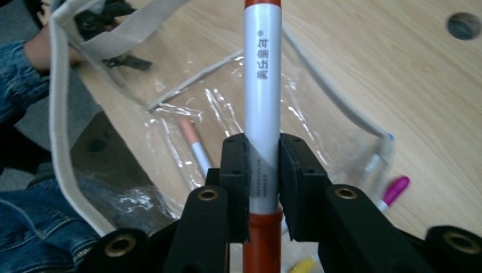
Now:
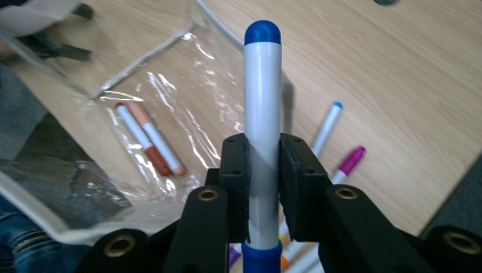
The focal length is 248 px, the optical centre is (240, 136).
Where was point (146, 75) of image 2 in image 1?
[202, 91]
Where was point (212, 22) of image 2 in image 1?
hidden
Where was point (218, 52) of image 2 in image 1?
hidden
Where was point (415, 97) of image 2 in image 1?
out of view
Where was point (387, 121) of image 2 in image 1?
[454, 167]
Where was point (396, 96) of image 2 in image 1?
[467, 140]
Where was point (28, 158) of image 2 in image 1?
[81, 156]
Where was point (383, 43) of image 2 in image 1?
[456, 81]
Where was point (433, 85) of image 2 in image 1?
out of view
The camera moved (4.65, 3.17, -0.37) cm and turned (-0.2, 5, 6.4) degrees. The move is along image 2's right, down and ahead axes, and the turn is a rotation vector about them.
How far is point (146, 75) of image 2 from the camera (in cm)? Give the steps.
Same point in image 1: (202, 91)
Lens distortion: small
With the camera's turn undone = (202, 91) rotated by (0.2, -5, -6.4) degrees = (175, 95)
Disparity in x = 175 - 146 = 29 px
Pixels from centre = 175 - 240 = -65 px
Depth = (focal length × move right - pixels from centre × move ahead) / disparity = (248 × 4.65 - (-65) × (-0.37)) / 29 = (1153.2 - 24.05) / 29 = 1129.15 / 29 = 38.9 cm
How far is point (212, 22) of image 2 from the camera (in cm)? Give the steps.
Same point in image 1: hidden, so can't triangulate
Depth ≈ 40.7 cm
